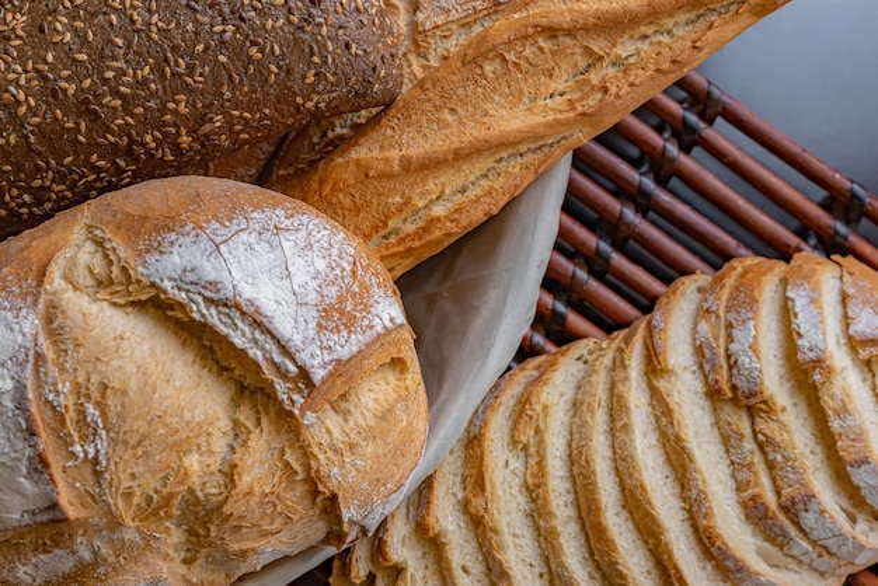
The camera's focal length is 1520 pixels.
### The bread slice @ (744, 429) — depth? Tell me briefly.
Roughly 57.3 centimetres.

